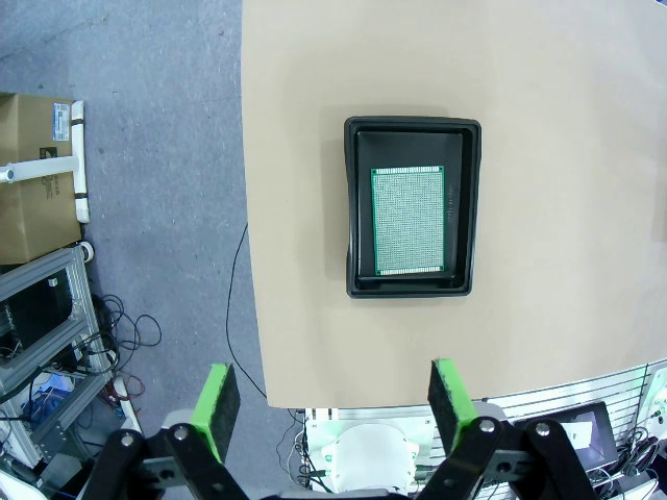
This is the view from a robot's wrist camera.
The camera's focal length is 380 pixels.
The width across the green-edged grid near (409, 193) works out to 80 millimetres.
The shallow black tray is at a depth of 381 millimetres.
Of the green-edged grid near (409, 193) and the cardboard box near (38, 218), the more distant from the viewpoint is the cardboard box.
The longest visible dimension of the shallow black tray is 188 millimetres.
